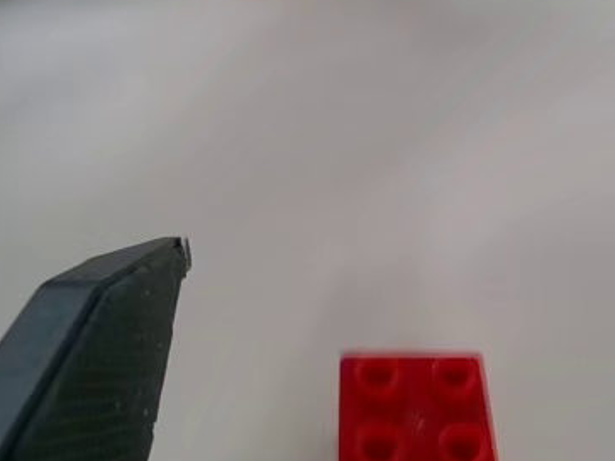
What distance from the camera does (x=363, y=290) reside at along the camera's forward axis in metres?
0.197

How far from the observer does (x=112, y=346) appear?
0.078m

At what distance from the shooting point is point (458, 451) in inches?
5.09

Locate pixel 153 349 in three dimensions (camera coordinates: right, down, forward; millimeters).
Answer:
(-20, 16, 92)

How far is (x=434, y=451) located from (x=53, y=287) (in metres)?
0.081

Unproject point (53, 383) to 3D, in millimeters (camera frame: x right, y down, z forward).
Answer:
(-23, 14, 66)

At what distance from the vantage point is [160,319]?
0.315 ft

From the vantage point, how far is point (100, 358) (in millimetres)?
75

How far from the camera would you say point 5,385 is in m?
0.066

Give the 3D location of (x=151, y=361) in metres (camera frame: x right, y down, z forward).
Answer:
(-0.020, 0.017, 0.092)

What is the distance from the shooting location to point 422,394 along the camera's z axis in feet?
0.452

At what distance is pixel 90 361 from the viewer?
0.238 feet

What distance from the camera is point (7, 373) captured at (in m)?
0.067
